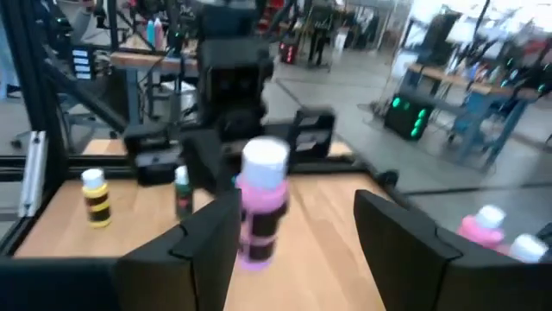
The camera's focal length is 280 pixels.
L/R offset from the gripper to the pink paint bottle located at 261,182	Left by 1.8 cm
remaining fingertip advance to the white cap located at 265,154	6.4 cm
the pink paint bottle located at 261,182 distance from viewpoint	16.8 cm
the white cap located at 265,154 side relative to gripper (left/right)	Left
